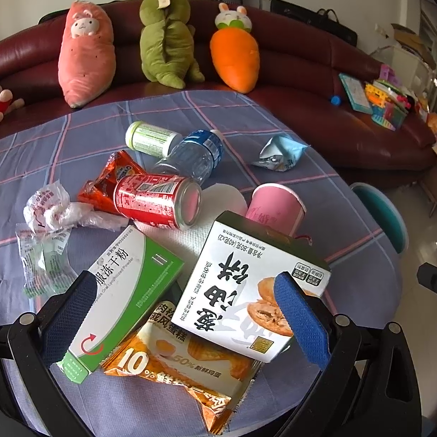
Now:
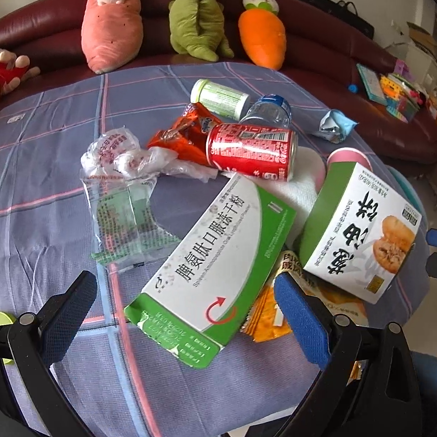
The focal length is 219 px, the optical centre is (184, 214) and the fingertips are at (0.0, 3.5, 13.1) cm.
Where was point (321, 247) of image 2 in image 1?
[183, 305]
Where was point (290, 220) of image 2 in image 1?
[173, 272]
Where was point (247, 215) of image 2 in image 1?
[128, 267]
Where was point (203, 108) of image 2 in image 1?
[125, 156]
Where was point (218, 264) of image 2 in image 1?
[94, 309]
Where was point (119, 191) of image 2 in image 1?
[36, 244]
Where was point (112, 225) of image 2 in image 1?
[33, 269]
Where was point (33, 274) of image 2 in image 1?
out of view
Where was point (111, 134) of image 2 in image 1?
[43, 191]
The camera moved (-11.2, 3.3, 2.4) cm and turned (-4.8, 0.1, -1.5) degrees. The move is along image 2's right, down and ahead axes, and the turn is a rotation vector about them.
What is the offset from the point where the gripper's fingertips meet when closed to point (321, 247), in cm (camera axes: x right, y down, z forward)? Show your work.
Match in image 1: (183, 305)
Lens distortion: too large to triangulate
Depth by eye: about 14.7 cm
Right of the camera: about 10.9 cm
Down from the camera: about 2.7 cm
Offset = (right, down, depth) - fingertips = (10.9, 2.7, 14.7) - (0.0, 3.5, 13.1) = (10.9, -0.8, 1.6) cm
Is that point where the fingertips would close? no
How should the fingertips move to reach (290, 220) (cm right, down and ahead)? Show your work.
Match in image 1: (173, 272)
Lens distortion: too large to triangulate
Depth by eye: about 18.7 cm
Right of the camera: about 9.9 cm
Down from the camera: about 0.6 cm
Offset = (right, down, depth) - fingertips = (9.9, 0.6, 18.7) - (0.0, 3.5, 13.1) = (9.9, -2.9, 5.6) cm
Is that point where the fingertips would close? no
